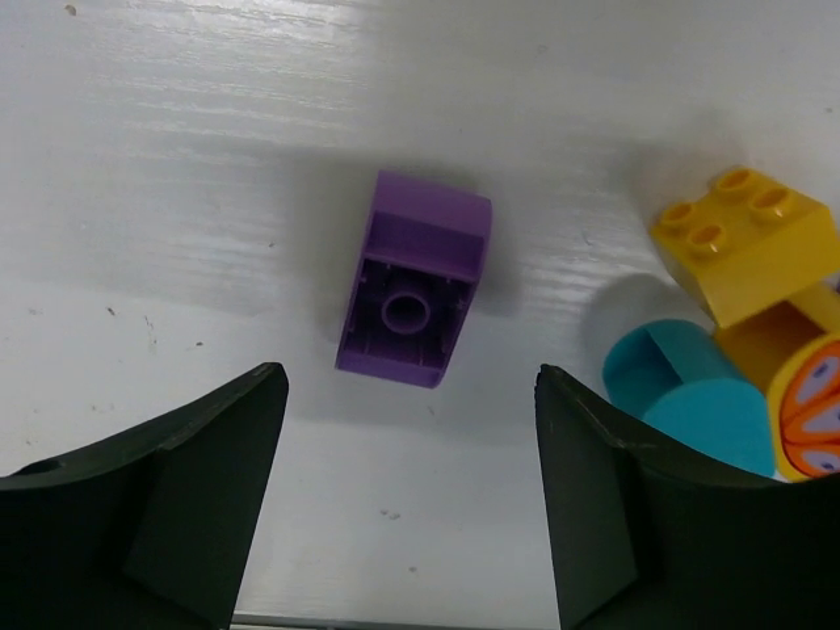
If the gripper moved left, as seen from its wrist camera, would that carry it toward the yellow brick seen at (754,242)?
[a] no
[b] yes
a
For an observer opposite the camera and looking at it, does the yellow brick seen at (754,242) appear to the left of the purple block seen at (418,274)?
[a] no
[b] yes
b
